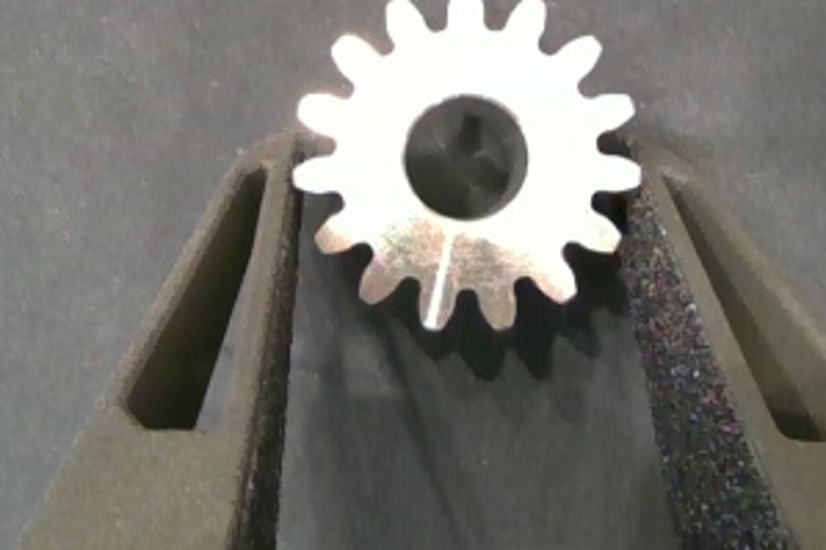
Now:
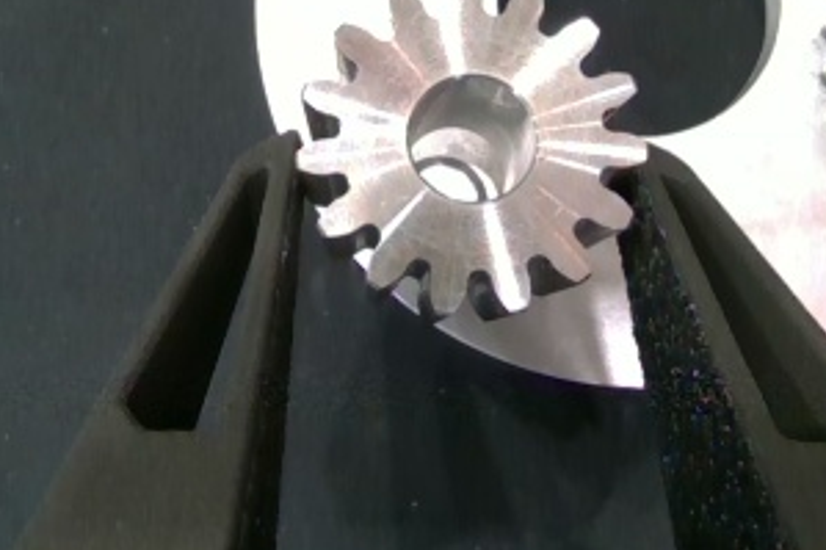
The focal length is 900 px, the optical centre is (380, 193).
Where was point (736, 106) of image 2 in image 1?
out of view
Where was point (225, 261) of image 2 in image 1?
on the gripper
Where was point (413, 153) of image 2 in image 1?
moved
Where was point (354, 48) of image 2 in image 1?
moved
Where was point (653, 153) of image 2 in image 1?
on the gripper
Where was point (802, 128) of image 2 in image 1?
out of view
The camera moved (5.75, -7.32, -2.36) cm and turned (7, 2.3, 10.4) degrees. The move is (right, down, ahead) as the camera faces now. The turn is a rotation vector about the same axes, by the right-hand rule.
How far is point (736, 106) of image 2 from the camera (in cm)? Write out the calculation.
Match in image 1: out of view, so can't triangulate
Estimated depth ≈ 16.0 cm
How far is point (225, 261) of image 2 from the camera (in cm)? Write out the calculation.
Match in image 1: it moves with the camera, so can't triangulate
Estimated depth ≈ 9.8 cm
